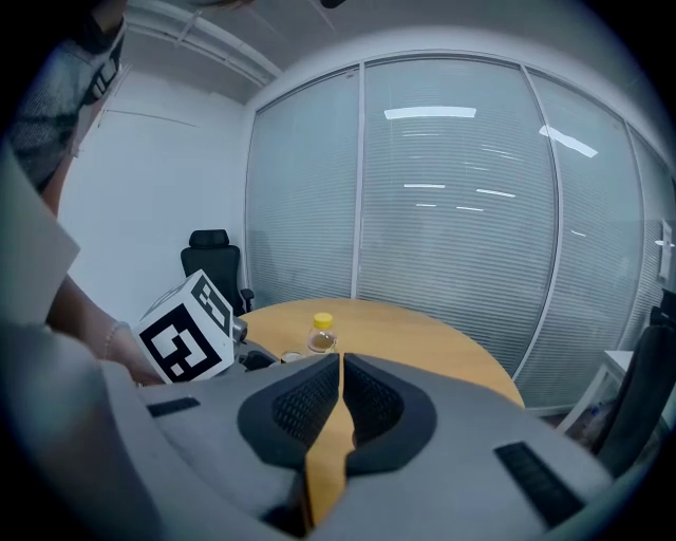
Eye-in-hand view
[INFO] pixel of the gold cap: [323, 320]
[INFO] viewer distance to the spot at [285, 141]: 96.6 cm
